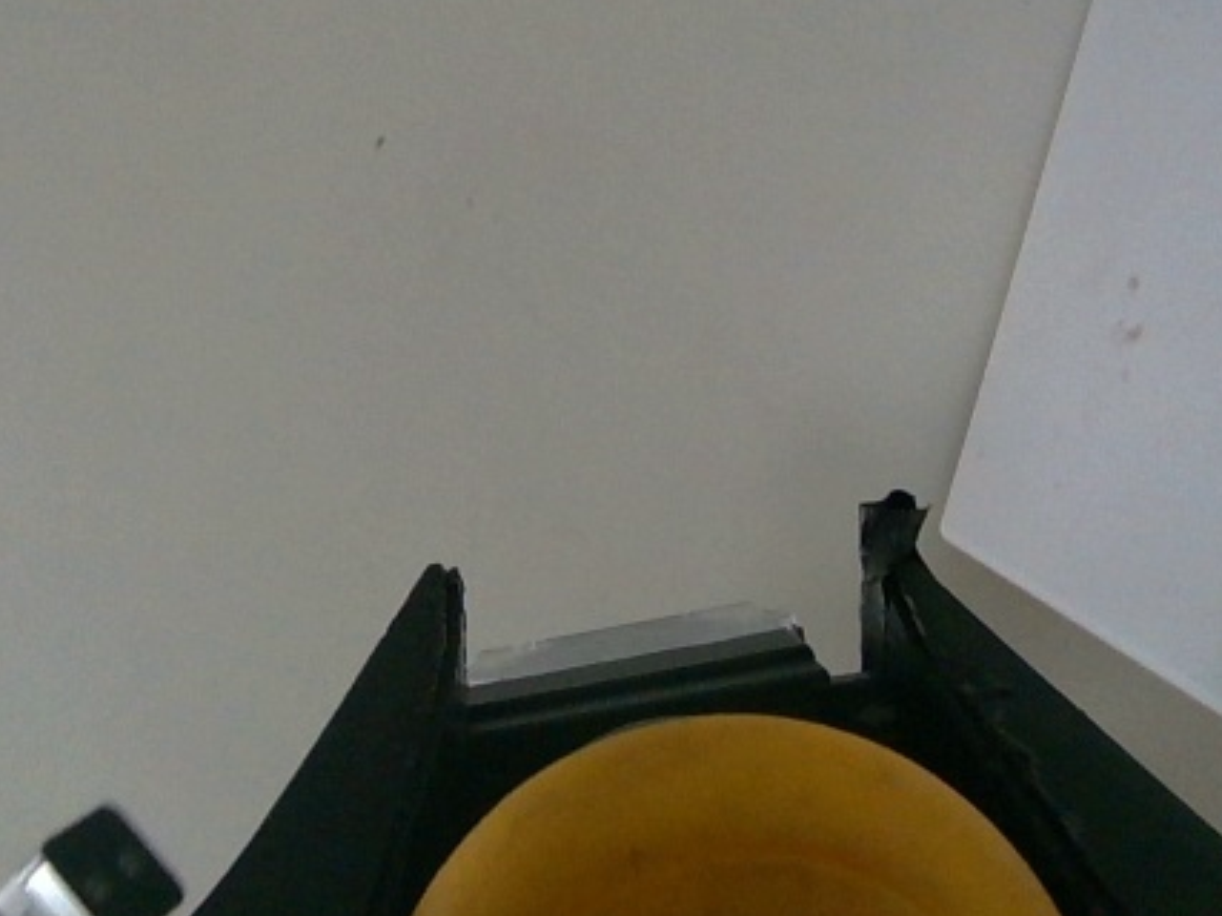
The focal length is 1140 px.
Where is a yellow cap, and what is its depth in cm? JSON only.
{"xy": [731, 860], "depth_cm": 6.2}
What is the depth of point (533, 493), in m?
0.705
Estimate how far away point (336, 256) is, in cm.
69.5
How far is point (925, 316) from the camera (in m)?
0.716
